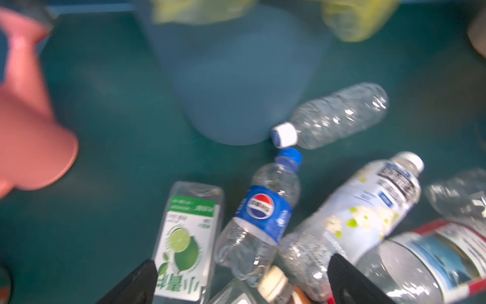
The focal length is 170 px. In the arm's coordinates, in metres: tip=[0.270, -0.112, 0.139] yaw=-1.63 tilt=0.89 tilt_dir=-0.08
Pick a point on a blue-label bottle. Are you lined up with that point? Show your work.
Blue-label bottle: pixel (263, 210)
Where the gripper would land if lowered straight down: (236, 256)
Offset right in the picture ≈ 0.028 m
Offset up in the picture ≈ 0.040 m
Picture right, in the arm's axes = (cos(yaw), sin(yaw)) = (cos(-1.63), sin(-1.63)) = (-0.059, -0.998)
Picture up, in the arm's axes = (-sin(yaw), cos(yaw)) = (0.998, -0.059)
Move = offset right × picture right + offset up × picture up = 0.028 × (-0.059, -0.998) + 0.040 × (0.998, -0.059) = (0.038, -0.030) m
New position = tip + move = (0.270, -0.112) + (0.038, -0.030) = (0.308, -0.142) m
Length of the move = √(0.038² + (-0.030)²) = 0.048 m
Lined up (within 0.02 m)? 0.048 ≥ 0.02, so no
